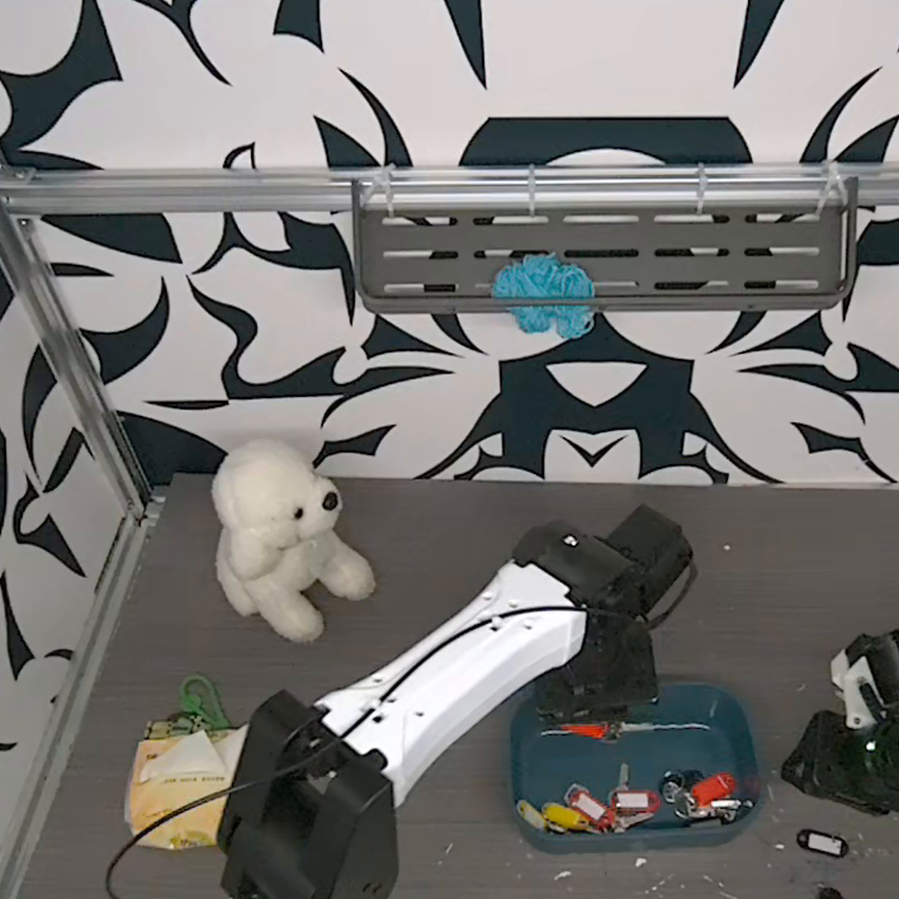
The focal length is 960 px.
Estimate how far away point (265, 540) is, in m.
0.97
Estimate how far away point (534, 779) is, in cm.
96.4
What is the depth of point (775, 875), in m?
0.91
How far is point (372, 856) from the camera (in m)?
0.52
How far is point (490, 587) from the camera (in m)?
0.61
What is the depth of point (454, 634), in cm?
57.8
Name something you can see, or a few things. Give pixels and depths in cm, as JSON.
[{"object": "white teddy bear", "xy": [279, 545], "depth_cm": 97.9}]
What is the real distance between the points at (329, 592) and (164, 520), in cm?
26.9
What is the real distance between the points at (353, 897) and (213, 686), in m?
0.57
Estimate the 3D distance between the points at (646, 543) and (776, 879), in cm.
39.2
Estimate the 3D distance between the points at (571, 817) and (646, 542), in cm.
34.4
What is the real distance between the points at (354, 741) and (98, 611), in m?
0.79
